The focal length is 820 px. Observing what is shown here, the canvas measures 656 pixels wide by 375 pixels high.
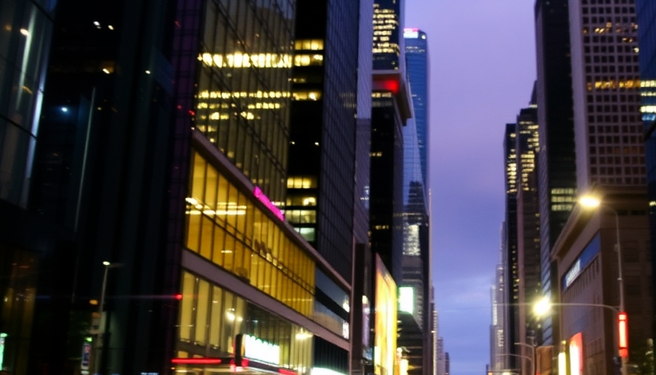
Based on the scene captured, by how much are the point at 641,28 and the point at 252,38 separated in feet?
101

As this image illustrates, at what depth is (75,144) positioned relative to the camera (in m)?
46.2

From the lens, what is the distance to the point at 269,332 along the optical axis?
6287 centimetres

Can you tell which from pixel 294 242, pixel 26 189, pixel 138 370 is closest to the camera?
pixel 26 189

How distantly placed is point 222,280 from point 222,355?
15.7ft

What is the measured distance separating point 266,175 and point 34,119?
28434mm

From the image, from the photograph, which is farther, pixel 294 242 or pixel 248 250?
pixel 294 242

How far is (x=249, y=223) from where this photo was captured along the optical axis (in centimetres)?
5759

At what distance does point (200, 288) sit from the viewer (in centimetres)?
4952

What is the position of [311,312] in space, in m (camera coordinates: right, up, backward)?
(-1.51, -11.79, -76.74)

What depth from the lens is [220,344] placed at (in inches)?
2055

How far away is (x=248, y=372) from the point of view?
5660 centimetres

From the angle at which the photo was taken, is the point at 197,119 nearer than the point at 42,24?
No

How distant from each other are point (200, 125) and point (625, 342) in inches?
1099

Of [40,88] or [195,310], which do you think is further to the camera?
[195,310]

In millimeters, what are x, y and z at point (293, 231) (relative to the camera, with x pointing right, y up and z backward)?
(-2847, -3703, -69241)

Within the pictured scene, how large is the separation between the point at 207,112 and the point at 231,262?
986 centimetres

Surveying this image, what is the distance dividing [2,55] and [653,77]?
146ft

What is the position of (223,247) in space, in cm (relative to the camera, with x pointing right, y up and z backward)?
(-661, -385, -5274)

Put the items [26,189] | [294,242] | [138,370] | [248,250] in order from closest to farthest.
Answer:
[26,189]
[138,370]
[248,250]
[294,242]

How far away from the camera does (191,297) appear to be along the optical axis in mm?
48059

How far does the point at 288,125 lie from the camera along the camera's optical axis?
242 ft

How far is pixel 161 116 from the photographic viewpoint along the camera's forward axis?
47.6 metres
